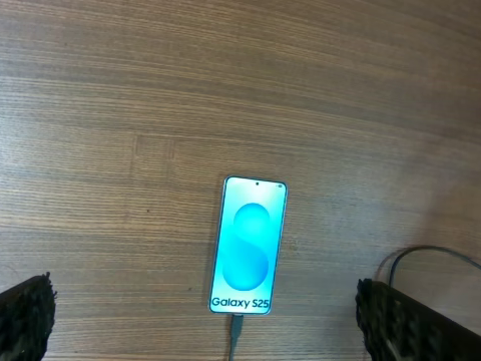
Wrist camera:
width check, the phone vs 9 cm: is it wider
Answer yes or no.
No.
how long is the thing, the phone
Estimated 14.4 cm.
